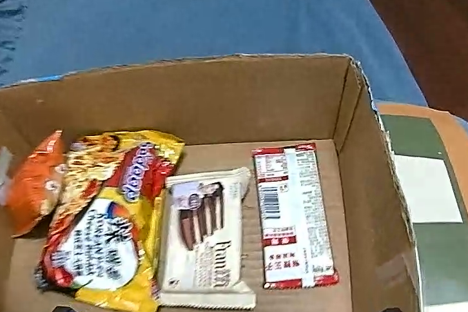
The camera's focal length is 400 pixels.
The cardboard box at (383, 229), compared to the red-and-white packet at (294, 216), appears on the right side in the image.
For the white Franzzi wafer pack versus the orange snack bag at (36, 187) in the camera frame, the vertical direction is down.
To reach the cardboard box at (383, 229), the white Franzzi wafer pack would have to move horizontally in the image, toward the right.
